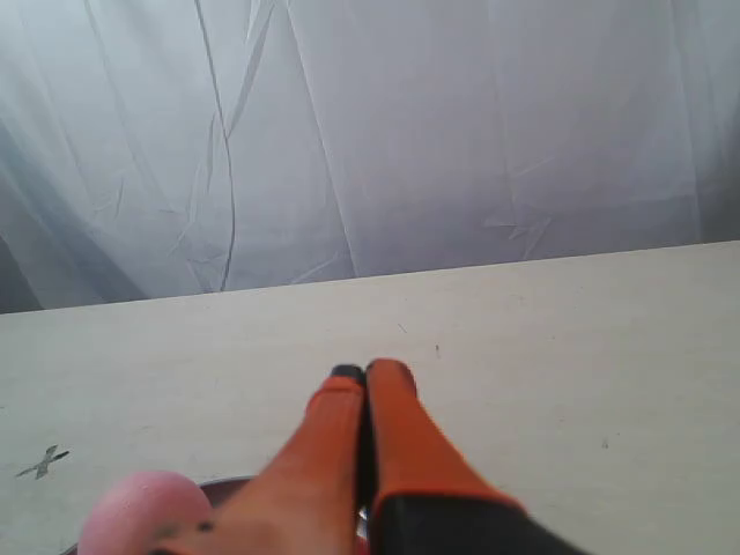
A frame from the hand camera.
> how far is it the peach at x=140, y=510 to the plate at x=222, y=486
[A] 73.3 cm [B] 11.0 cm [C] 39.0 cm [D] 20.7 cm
B
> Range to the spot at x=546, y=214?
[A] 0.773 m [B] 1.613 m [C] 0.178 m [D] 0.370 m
A
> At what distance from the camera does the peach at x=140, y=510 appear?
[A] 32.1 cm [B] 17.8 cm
A
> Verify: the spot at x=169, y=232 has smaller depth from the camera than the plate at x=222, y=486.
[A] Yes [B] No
B
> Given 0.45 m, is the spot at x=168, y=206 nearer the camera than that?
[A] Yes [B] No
B
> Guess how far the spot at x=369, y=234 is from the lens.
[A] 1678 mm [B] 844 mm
B
